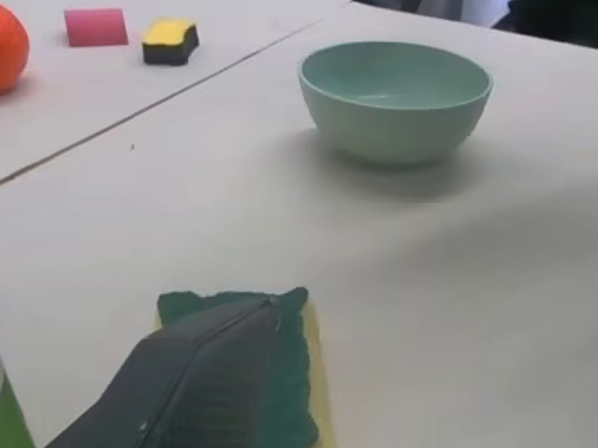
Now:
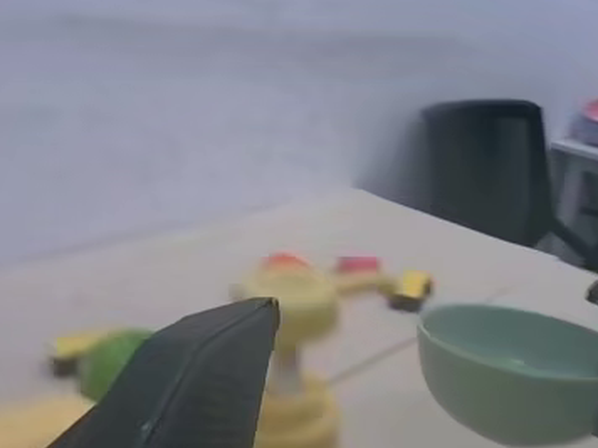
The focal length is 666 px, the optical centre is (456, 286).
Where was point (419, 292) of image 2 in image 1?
[178, 40]
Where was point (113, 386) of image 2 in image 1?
on the gripper
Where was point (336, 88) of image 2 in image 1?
out of view
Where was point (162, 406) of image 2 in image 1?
on the gripper
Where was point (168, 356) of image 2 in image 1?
on the gripper
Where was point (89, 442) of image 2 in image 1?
on the gripper
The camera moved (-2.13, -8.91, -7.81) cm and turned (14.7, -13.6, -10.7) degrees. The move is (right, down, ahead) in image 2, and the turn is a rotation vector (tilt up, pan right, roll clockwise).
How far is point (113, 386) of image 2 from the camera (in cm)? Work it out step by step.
Same point in image 1: it moves with the camera, so can't triangulate
Depth by eye ~ 6.9 cm
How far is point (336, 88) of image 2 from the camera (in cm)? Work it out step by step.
Same point in image 1: out of view, so can't triangulate
Depth by eye ~ 95.6 cm
